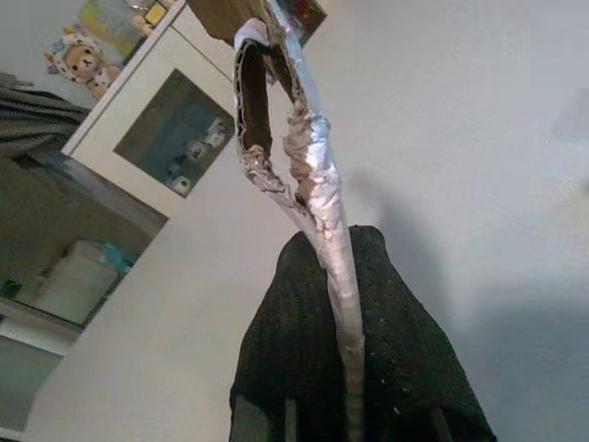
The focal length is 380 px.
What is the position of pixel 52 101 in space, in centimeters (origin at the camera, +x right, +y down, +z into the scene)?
(-64.4, -31.1, 97.4)

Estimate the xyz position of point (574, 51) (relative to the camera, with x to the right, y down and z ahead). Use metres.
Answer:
(0.133, -0.081, 0.177)

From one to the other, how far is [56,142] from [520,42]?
3.689 feet

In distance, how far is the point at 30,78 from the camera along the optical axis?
93.1cm

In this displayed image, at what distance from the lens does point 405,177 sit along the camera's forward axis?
217 mm

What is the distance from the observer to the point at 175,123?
2.872 ft

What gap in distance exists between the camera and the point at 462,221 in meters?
0.17

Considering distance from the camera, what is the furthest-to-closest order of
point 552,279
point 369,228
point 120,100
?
point 120,100 → point 552,279 → point 369,228

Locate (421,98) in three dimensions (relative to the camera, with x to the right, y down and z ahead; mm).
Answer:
(83, -81, 249)

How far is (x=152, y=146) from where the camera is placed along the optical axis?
34.23 inches

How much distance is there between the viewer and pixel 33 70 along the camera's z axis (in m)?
0.92

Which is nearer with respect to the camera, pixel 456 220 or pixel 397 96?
pixel 456 220

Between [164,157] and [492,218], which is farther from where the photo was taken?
[164,157]

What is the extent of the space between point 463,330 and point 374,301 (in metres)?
0.10

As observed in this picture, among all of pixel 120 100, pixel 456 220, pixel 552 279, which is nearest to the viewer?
pixel 552 279

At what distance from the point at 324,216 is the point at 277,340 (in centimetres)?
2.3

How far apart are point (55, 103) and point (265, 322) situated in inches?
45.71

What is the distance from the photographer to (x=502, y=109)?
0.19 m

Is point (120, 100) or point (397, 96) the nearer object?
point (397, 96)

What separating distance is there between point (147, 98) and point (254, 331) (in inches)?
34.76

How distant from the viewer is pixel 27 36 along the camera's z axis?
0.90 metres

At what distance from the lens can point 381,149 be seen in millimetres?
251

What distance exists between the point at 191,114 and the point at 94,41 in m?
0.34
